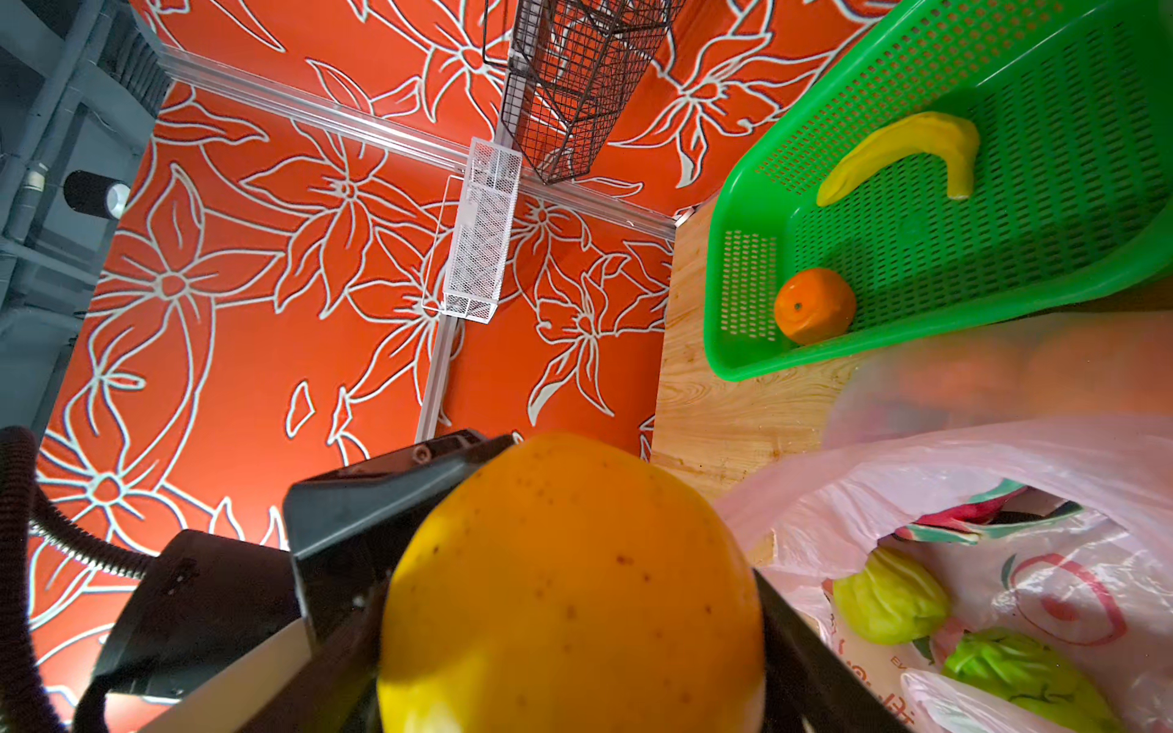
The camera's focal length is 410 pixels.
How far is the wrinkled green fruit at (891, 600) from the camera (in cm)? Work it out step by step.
Actual size ≈ 6.7 cm
Endpoints: (853, 630), (928, 572)
Apparent size = √((928 - 853)² + (630 - 572)²) = 95 px
Distance = focal length · actual size / apparent size = 410 · 6.7 / 95 = 28.9 cm
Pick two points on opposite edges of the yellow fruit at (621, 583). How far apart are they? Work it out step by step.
Actual size ≈ 7.2 cm
Endpoints: (391, 583), (754, 583)
Apparent size = 754 - 391 = 363 px
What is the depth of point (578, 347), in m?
0.831
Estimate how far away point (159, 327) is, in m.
0.636
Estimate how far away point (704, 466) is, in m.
0.628
